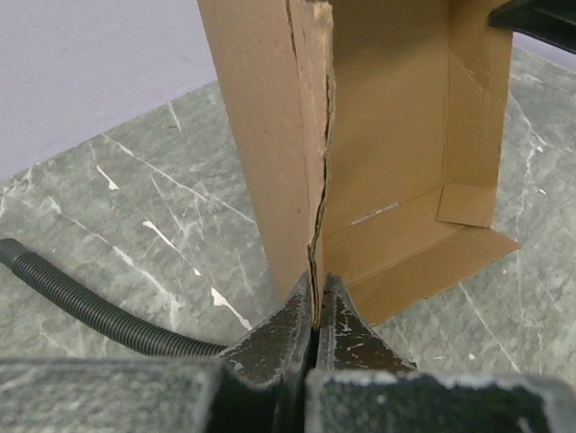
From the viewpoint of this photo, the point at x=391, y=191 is 45.0 cm away.
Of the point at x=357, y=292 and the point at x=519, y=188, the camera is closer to the point at x=357, y=292.
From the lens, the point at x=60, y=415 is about 3.4 cm away.
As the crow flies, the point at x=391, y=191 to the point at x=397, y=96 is 9.7 cm.
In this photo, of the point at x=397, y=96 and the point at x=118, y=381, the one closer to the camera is the point at x=118, y=381.
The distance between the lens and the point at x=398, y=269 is 41.3 cm.
